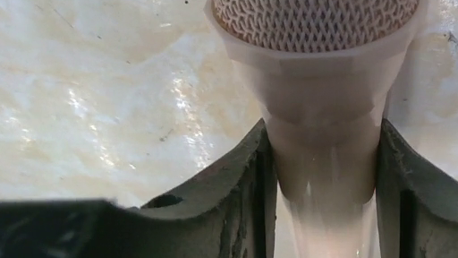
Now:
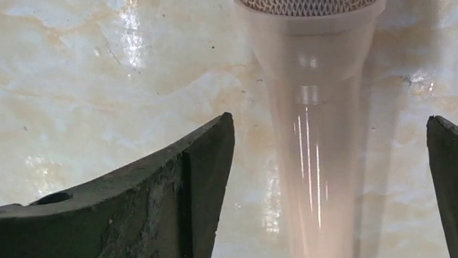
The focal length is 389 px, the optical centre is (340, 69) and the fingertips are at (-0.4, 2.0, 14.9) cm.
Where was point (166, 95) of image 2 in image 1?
[139, 64]
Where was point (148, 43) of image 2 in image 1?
out of view
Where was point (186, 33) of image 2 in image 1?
out of view
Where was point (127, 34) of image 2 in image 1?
out of view
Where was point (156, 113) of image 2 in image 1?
[130, 85]
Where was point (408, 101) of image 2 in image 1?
[453, 67]
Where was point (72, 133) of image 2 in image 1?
[38, 108]
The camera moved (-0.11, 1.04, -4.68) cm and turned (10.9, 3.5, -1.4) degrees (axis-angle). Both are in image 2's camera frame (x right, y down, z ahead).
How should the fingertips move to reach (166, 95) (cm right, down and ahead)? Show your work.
Same point in image 1: (139, 64)
Lens distortion: small
Without the rotation = (139, 64) rotated by (-10.9, -3.5, 1.4) degrees = (104, 134)
Shift in x = 104 - 166 = -62 px
Pixels from centre = 104 - 340 = -236 px
Depth = (focal length × move right - pixels from centre × move ahead) / shift = (389 × (-0.11) - (-236) × (-4.68)) / (-62) = (-42.79 - 1104.48) / (-62) = -1147.27 / (-62) = 18.5 cm
Right of the camera = (x - centre x) × depth / focal length = (166 - 340) × 18.5 / 389 = -8.3 cm
Down from the camera = (y - centre y) × depth / focal length = (95 - 69) × 18.5 / 389 = 1.2 cm
Offset = (right, down, depth) - fingertips = (-8.3, 1.2, 18.5) - (-0.4, 2.0, 14.9) = (-7.9, -0.8, 3.6) cm
Between the fingers? no
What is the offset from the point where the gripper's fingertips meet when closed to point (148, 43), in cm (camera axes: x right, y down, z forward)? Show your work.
Same point in image 1: out of view, so can't triangulate
Estimated depth ≈ 17.0 cm
Right of the camera = (x - centre x) × depth / focal length = (148 - 340) × 17.0 / 389 = -8.4 cm
Down from the camera = (y - centre y) × depth / focal length = (43 - 69) × 17.0 / 389 = -1.1 cm
Offset = (right, down, depth) - fingertips = (-8.4, -1.1, 17.0) - (-0.4, 2.0, 14.9) = (-8.0, -3.1, 2.1) cm
Between the fingers? no
